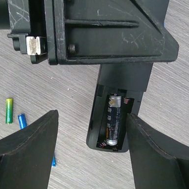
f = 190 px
Is the green battery at [8, 110] less than 0.11 m away from the gripper tips or not? Answer in JSON. -> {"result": false}
How far laterally do the gripper fingers have to travel to be aligned with the remote at [106, 87] (metres)? Answer in JSON. Use signs: + is right. -> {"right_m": 0.012}
From where this photo was taken, how far away is the remote at [106, 87] (metres)? Answer in JSON. -> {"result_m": 0.145}
